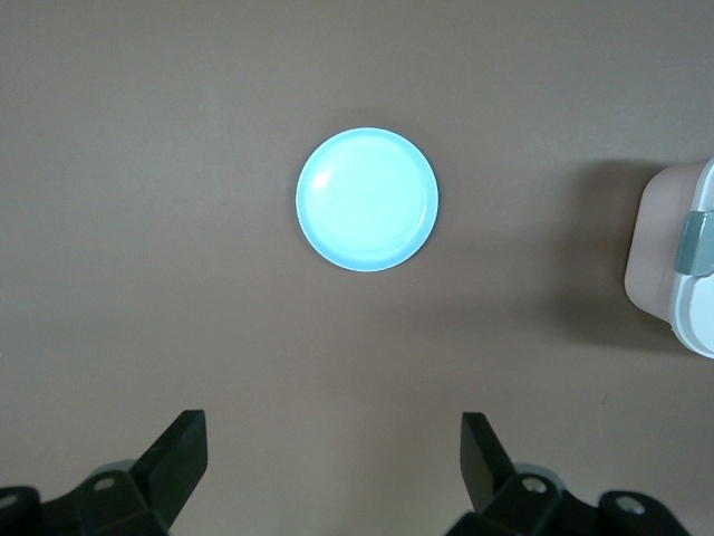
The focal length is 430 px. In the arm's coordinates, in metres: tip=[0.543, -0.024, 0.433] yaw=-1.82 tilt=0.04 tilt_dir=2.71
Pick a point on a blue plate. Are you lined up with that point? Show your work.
Blue plate: pixel (368, 194)
Spot straight below the gripper: (355, 277)
Gap right in the image ≈ 0.020 m
Gap up in the image ≈ 0.111 m
Image right, in the arm's axes = (cos(yaw), sin(yaw)) = (cos(-1.82), sin(-1.82)) = (-0.247, -0.969)
Image up, in the arm's axes = (-sin(yaw), cos(yaw)) = (0.969, -0.247)
Move = gap right × image right + gap up × image up = 0.020 × (-0.247, -0.969) + 0.111 × (0.969, -0.247) = (0.103, -0.047) m
Goal = tip + move = (0.543, -0.024) + (0.103, -0.047) = (0.646, -0.071) m
Distance to move = √(0.103² + (-0.047)²) = 0.113 m
Lined up (within 0.02 m)? 0.113 ≥ 0.02, so no
